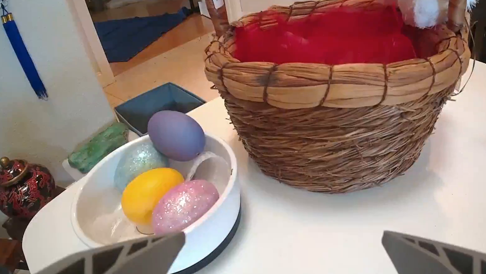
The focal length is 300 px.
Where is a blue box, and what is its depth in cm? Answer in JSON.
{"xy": [170, 97], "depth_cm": 160.1}
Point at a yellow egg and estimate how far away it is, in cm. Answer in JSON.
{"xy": [150, 185], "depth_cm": 23.6}
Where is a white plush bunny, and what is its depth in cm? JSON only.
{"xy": [423, 2], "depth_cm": 25.6}
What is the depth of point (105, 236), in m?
0.234
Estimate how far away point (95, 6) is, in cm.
482.0
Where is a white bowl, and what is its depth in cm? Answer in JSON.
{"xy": [100, 224], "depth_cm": 24.4}
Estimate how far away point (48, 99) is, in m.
1.111
